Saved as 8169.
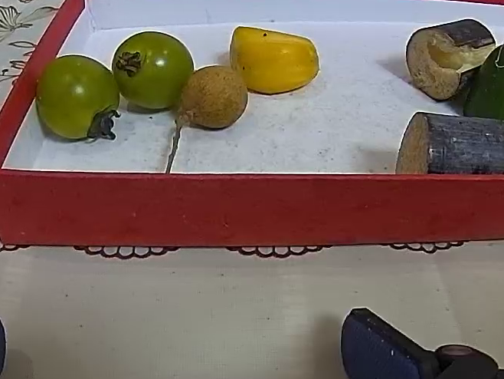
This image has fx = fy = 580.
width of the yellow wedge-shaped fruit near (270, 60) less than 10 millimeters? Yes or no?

No

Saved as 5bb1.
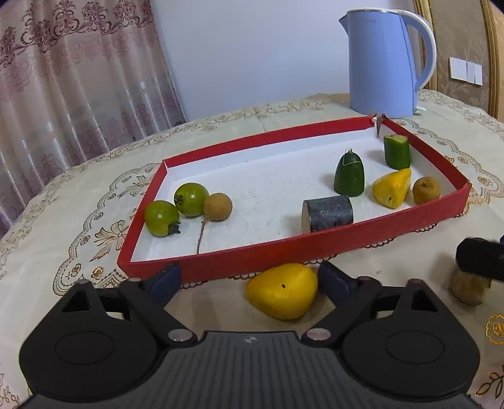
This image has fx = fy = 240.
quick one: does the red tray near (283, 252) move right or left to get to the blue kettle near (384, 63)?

right

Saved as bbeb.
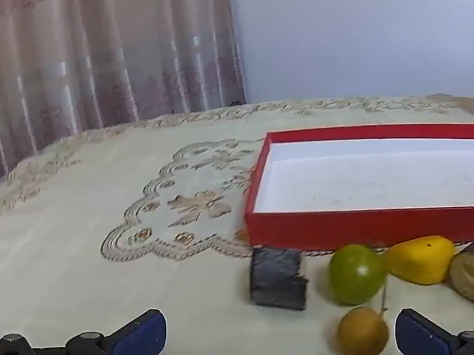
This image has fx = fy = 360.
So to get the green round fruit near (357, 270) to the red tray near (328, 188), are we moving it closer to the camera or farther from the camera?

farther

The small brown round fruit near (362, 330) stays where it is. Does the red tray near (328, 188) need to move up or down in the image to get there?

down

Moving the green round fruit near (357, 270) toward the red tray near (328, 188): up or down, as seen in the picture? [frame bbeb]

up

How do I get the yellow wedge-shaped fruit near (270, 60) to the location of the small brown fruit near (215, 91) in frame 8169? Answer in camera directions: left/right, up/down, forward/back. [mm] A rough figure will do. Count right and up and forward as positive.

(-27, -18, -22)

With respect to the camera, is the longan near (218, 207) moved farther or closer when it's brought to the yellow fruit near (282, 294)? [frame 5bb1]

closer

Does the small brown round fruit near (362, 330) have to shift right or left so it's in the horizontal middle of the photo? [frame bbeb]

left

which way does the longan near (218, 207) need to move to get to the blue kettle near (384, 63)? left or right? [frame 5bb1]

right

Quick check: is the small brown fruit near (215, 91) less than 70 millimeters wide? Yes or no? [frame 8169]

Yes

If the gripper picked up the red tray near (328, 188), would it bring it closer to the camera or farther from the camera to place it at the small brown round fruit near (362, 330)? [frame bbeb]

closer

